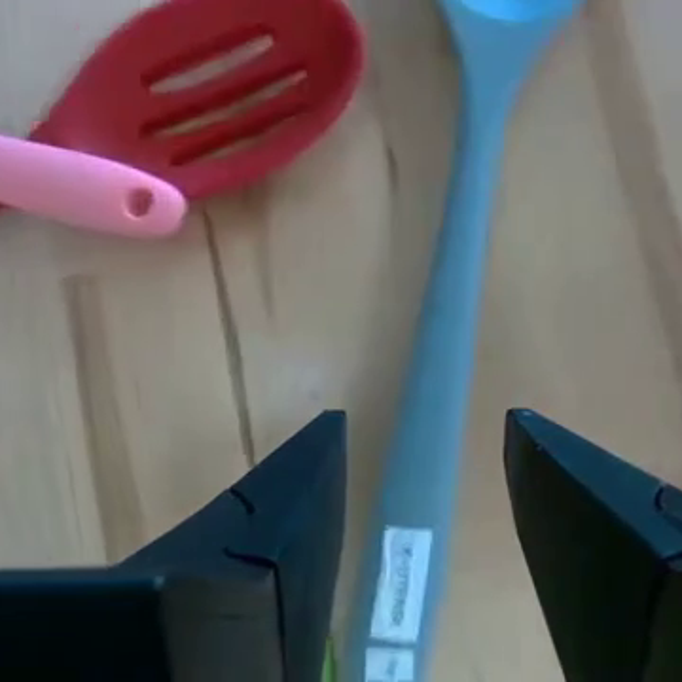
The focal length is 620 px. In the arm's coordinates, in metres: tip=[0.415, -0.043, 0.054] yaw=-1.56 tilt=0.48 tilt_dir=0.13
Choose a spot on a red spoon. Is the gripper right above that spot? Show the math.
Red spoon: pixel (213, 131)
Where the gripper would land: (432, 431)
Gap right in the image ≈ -0.061 m
Gap up in the image ≈ 0.082 m
Image right, in the arm's axes = (cos(yaw), sin(yaw)) = (cos(-1.56), sin(-1.56)) = (0.011, -1.000)
Image up, in the arm's axes = (-sin(yaw), cos(yaw)) = (1.000, 0.011)
Move = gap right × image right + gap up × image up = -0.061 × (0.011, -1.000) + 0.082 × (1.000, 0.011) = (0.081, 0.062) m
Target = tip + move = (0.415, -0.043) + (0.081, 0.062) = (0.496, 0.019) m
Distance to move = √(0.081² + 0.062²) = 0.102 m
Lined up (within 0.02 m)? 0.102 ≥ 0.02, so no
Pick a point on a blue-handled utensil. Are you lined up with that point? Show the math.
Blue-handled utensil: pixel (502, 29)
Where the gripper would land: (432, 431)
Gap right in the image ≈ 0.019 m
Gap up in the image ≈ 0.104 m
Image right, in the arm's axes = (cos(yaw), sin(yaw)) = (cos(-1.56), sin(-1.56)) = (0.011, -1.000)
Image up, in the arm's axes = (-sin(yaw), cos(yaw)) = (1.000, 0.011)
Move = gap right × image right + gap up × image up = 0.019 × (0.011, -1.000) + 0.104 × (1.000, 0.011) = (0.104, -0.018) m
Target = tip + move = (0.415, -0.043) + (0.104, -0.018) = (0.519, -0.061) m
Distance to move = √(0.104² + (-0.018)²) = 0.106 m
Lined up (within 0.02 m)? 0.106 ≥ 0.02, so no
